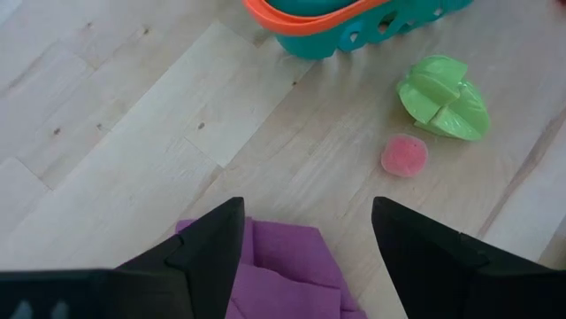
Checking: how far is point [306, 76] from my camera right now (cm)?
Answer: 24.4cm
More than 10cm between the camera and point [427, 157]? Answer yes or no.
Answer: Yes
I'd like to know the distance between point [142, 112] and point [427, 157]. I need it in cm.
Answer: 23.7cm
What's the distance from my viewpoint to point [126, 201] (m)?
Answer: 0.222m
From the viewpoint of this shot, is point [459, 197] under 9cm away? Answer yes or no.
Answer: No
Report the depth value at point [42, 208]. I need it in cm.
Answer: 22.0cm
